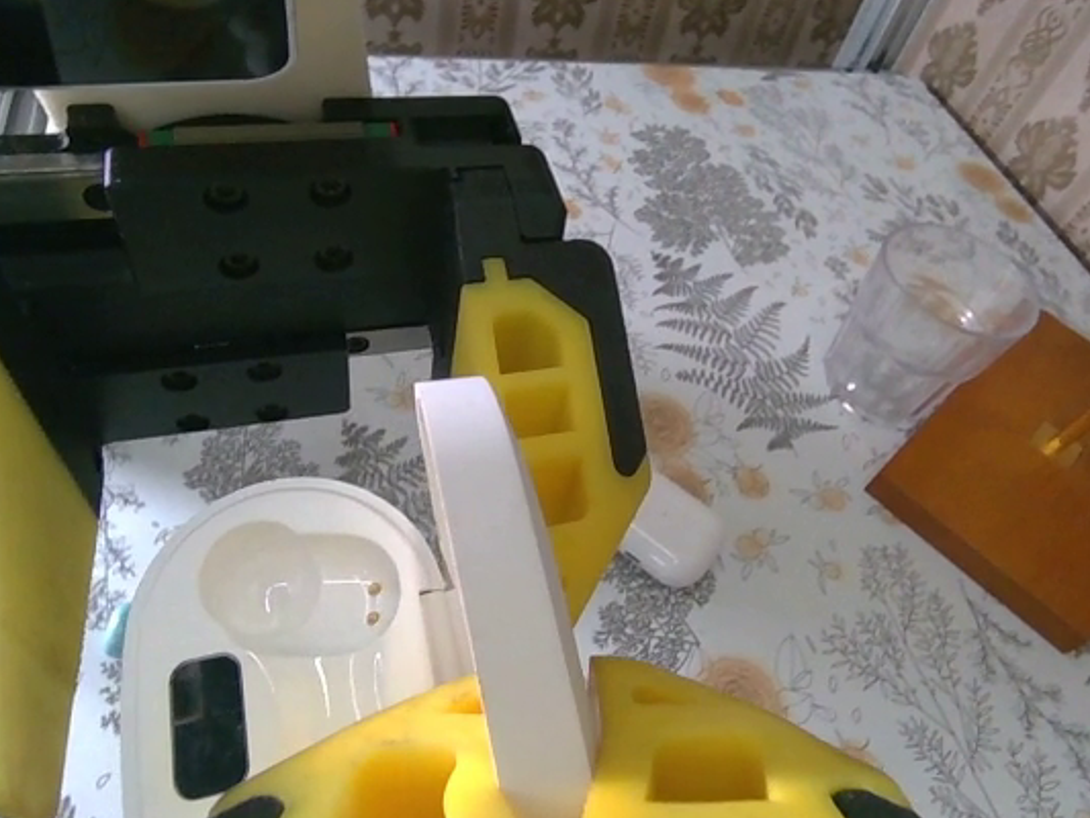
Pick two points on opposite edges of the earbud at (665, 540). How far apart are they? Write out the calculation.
Physical size: about 4.1 cm
Edge pixels: (646, 570), (694, 499)
Size in the image = sqrt((694 - 646)^2 + (570 - 499)^2) = 86 px
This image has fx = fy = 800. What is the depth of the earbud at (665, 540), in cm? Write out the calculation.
Distance = focal length * physical size / size in the image = 800 * 4.1 / 86 = 38.1 cm
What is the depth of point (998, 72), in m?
0.671
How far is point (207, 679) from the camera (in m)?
0.096
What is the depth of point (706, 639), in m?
0.358
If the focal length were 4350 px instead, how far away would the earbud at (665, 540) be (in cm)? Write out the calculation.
Distance = focal length * physical size / size in the image = 4350 * 4.1 / 86 = 207.4 cm
